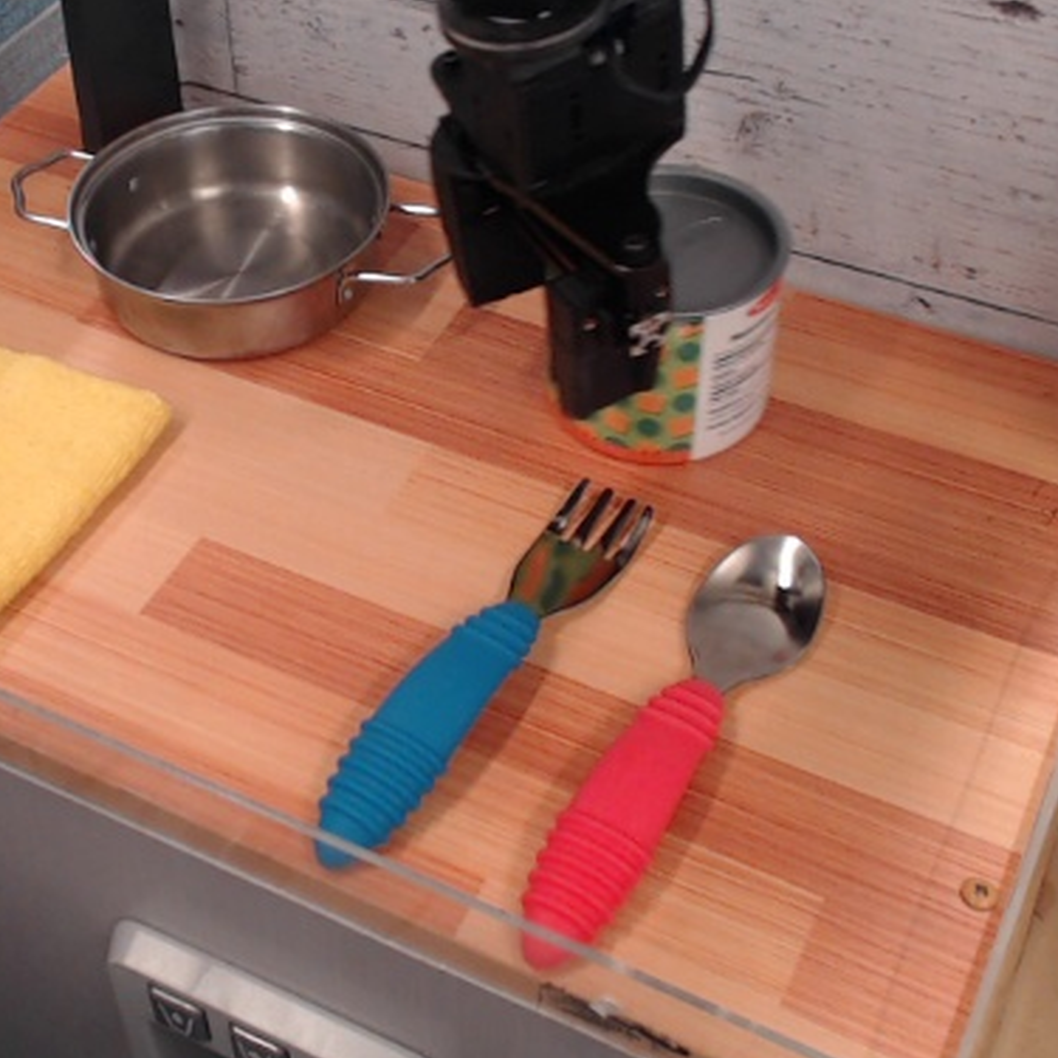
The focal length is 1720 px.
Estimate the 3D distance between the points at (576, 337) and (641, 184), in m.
0.039
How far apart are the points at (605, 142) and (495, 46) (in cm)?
4.5
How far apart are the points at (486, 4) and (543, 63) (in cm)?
1.8
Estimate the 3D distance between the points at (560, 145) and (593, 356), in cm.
5.2
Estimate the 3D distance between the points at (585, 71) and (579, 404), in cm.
8.6
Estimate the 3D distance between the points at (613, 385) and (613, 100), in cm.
7.6
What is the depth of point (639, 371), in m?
0.446
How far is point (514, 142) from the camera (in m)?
0.404
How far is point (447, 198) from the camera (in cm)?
46.1
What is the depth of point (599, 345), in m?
0.418
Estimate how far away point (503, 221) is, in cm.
47.1
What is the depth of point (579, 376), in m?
0.428
